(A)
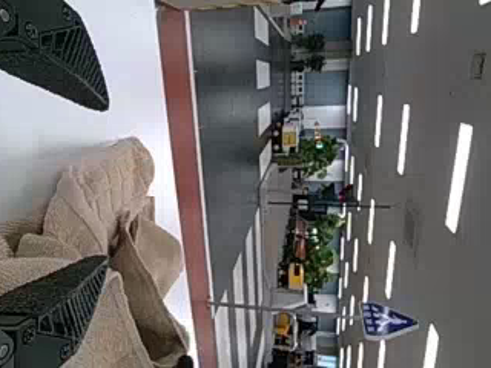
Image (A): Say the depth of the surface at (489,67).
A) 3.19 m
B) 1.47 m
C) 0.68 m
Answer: A
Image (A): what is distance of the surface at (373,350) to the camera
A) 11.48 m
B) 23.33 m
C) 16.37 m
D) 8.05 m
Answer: D
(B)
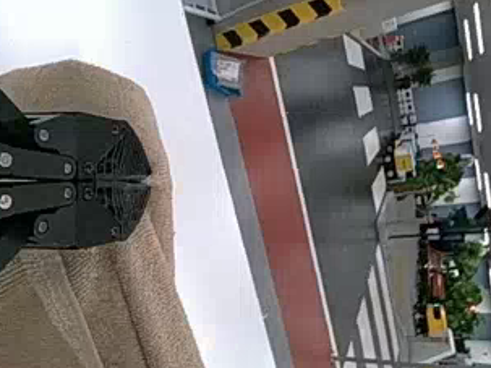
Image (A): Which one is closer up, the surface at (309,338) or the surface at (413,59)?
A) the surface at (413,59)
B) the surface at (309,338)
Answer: A
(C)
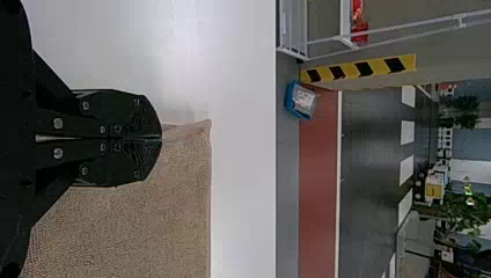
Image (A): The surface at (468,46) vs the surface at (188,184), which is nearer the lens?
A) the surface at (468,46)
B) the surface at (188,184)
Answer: B
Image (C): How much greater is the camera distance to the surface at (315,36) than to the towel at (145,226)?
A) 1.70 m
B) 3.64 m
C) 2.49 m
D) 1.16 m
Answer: A
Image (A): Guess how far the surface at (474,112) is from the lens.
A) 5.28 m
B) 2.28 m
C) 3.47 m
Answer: C
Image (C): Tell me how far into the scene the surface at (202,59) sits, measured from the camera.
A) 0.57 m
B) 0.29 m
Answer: B
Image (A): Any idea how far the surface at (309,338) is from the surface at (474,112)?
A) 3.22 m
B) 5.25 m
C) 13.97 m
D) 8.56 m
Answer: D
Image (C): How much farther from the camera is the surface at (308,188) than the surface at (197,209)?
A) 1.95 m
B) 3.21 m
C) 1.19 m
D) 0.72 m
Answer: A
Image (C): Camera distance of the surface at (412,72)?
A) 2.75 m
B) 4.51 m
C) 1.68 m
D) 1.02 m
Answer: C
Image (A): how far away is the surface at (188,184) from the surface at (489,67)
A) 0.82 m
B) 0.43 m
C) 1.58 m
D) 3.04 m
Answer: D
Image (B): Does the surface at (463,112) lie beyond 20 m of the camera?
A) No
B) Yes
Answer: A
